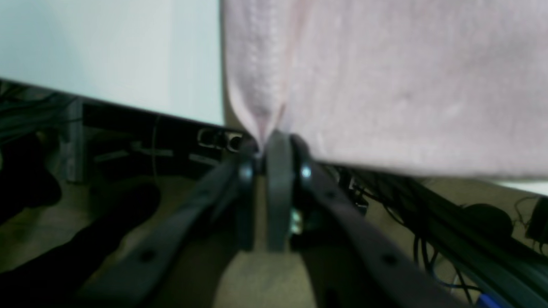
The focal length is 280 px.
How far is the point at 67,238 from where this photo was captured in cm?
92.5

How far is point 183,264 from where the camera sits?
6.4cm

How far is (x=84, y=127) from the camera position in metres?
0.832

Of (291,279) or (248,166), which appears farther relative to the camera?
(291,279)

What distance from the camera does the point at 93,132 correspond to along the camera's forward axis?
2.760 feet

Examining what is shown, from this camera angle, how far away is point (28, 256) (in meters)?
0.937

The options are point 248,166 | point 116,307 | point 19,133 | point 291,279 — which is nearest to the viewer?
point 116,307

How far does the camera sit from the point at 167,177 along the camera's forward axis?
89.7 centimetres

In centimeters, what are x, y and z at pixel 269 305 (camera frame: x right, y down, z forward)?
(-1.7, 54.9, 98.6)

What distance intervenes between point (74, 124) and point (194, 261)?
944 millimetres

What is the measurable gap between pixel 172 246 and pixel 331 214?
43 mm

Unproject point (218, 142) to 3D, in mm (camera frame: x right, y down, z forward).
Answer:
(-168, -34, 842)

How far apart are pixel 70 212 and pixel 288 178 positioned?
1.076m

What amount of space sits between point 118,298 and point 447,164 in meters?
0.145

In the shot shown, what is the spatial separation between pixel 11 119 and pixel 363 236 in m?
0.808

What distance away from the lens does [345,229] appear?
2.82 inches

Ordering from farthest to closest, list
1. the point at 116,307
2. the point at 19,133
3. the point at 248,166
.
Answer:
the point at 19,133 > the point at 248,166 > the point at 116,307

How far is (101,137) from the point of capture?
0.844 m

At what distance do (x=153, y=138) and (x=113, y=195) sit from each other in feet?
0.857

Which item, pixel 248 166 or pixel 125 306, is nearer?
pixel 125 306

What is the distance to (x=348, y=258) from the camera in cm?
6.9

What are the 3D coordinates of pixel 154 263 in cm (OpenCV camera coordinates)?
(-2.6, 2.4, 5.9)
